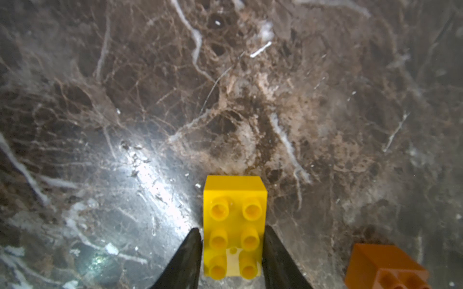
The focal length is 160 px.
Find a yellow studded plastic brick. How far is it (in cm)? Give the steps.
Location: (234, 190)
Opposite edges: (203, 227), (264, 228)
Span in pixels = sqrt((264 - 203)^2 + (228 - 227)^2) = 61 px
Real span ≈ 3.2 cm
Distance from the camera = focal length * real span / span in pixels = 160 * 3.2 / 61 = 8.4 cm
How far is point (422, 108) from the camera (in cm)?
9.6
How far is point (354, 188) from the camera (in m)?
0.10
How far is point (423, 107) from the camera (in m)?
0.10
